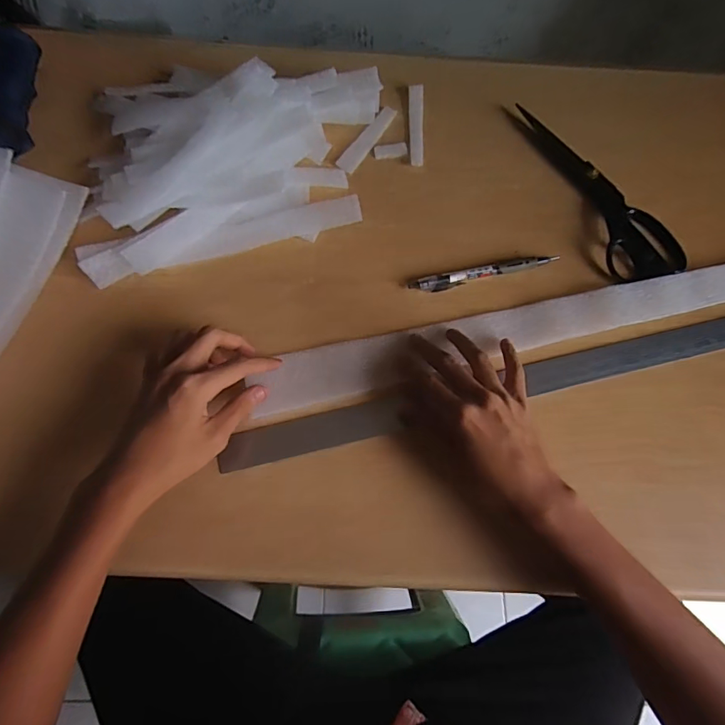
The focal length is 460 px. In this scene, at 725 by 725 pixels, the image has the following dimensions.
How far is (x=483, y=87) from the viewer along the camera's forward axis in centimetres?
52.9

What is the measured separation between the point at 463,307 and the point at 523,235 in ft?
0.342

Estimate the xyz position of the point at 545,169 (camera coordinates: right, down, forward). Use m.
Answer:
(0.192, -0.202, 0.480)

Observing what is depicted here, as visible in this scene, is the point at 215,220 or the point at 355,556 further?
the point at 215,220

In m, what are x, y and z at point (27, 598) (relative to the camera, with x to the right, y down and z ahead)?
(-0.203, 0.143, 0.278)

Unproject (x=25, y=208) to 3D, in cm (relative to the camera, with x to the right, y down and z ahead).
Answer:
(-28.5, -13.0, 38.8)

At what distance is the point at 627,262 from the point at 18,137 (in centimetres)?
61.8

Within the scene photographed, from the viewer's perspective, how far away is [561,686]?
0.464 m

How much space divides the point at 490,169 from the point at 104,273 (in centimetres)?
38.8

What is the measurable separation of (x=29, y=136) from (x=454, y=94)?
17.87 inches

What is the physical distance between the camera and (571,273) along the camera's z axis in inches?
17.41

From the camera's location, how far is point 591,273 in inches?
17.41

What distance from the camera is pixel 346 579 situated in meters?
0.344

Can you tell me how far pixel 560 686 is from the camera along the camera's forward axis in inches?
18.29

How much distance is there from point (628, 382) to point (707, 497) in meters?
0.113

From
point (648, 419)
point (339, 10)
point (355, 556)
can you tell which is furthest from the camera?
point (339, 10)

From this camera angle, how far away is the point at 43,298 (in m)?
0.389

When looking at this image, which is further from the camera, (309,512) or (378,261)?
(378,261)

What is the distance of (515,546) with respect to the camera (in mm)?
324

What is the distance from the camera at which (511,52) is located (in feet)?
3.609

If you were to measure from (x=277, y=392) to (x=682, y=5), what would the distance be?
1.239m

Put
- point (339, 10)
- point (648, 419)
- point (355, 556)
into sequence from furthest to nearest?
point (339, 10), point (648, 419), point (355, 556)

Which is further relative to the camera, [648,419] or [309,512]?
[648,419]
